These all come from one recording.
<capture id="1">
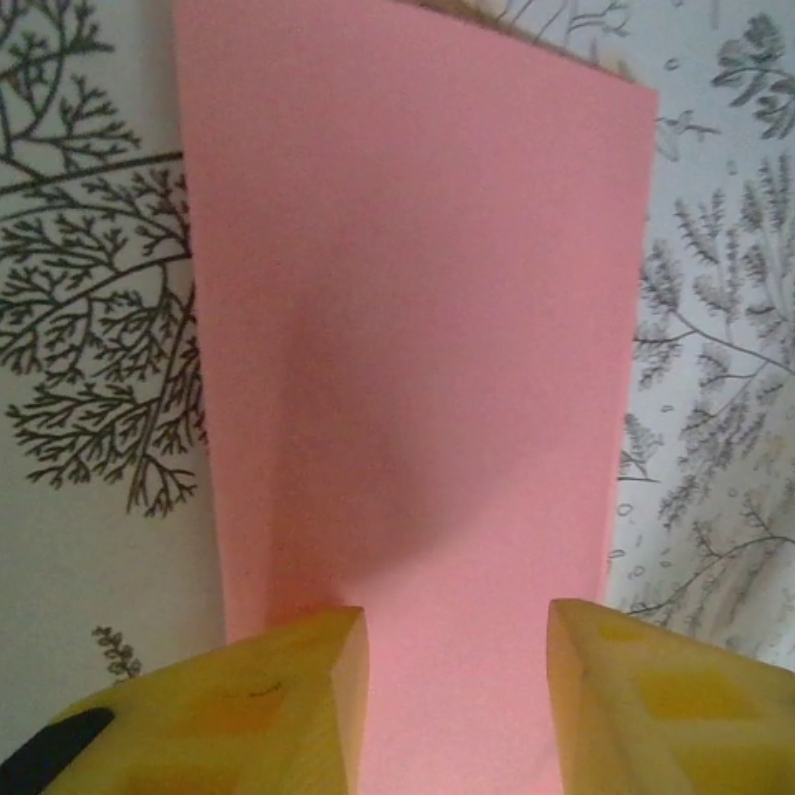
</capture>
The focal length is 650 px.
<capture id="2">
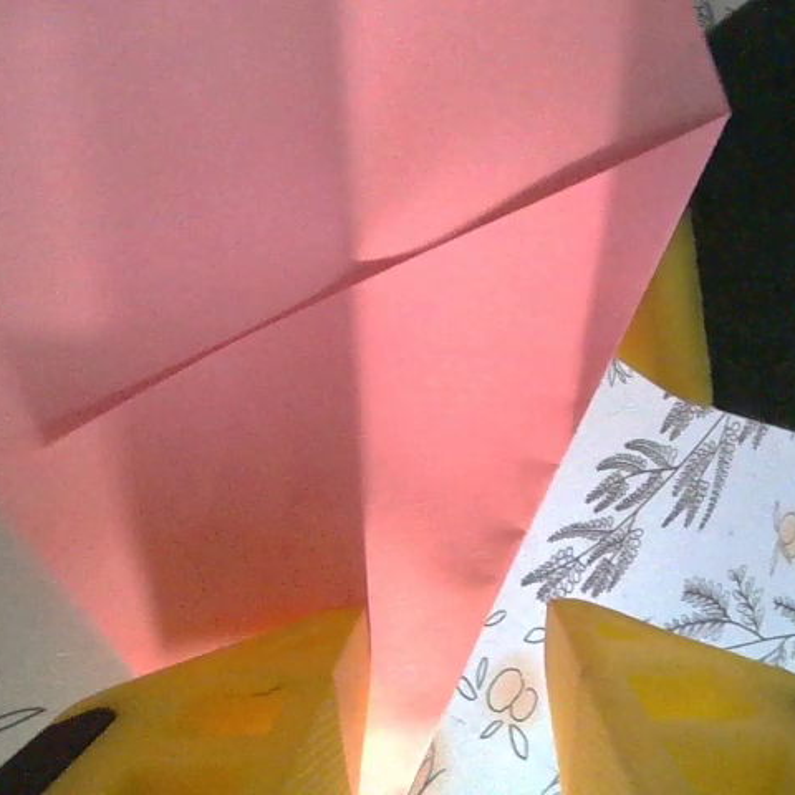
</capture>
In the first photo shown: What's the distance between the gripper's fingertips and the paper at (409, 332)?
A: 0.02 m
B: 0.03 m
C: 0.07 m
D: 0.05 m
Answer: D
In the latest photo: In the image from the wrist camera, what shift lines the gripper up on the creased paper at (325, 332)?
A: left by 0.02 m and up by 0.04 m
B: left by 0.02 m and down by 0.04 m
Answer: A
